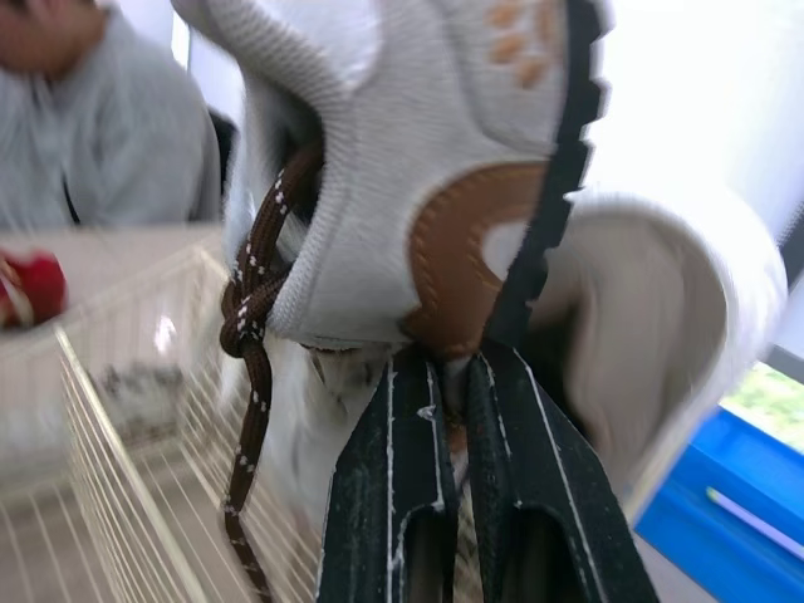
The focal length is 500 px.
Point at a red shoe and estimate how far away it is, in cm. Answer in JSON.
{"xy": [32, 283], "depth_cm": 43.4}
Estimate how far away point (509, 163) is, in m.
0.070
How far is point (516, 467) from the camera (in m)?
0.062
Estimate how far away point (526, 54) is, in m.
0.065
